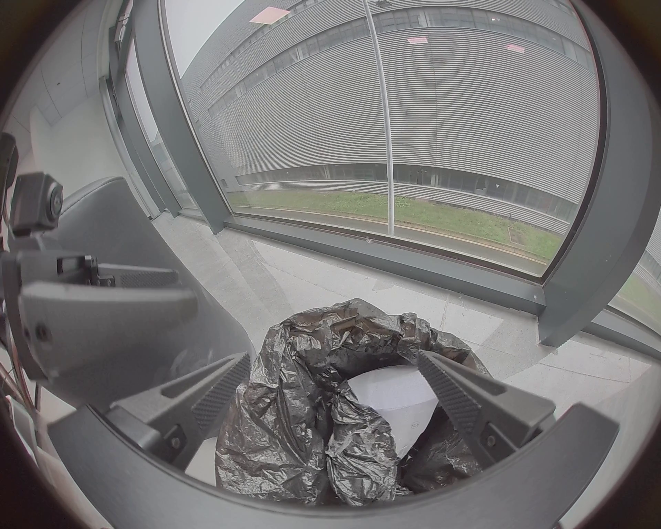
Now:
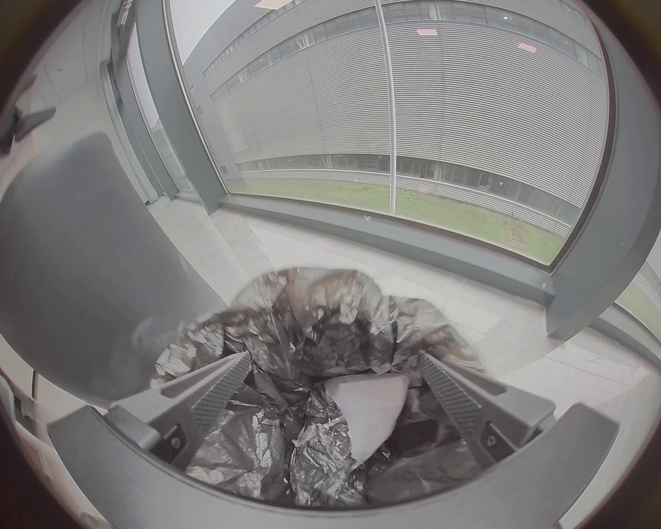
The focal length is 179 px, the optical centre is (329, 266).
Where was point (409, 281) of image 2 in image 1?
[409, 300]
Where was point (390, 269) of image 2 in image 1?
[392, 288]
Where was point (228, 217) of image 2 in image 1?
[234, 237]
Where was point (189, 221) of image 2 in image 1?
[195, 240]
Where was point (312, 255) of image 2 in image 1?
[319, 277]
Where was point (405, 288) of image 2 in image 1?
[406, 305]
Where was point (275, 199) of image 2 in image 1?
[280, 220]
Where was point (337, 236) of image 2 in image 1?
[342, 257]
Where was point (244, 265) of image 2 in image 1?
[255, 287]
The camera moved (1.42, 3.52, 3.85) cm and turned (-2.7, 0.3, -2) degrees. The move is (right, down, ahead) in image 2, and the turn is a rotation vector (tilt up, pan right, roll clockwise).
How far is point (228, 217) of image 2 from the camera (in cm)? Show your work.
Match in image 1: (234, 237)
Lens distortion: too large to triangulate
Estimated depth ≈ 79.0 cm
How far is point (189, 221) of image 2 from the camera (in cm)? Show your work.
Match in image 1: (195, 240)
Lens distortion: too large to triangulate
Estimated depth ≈ 90.8 cm
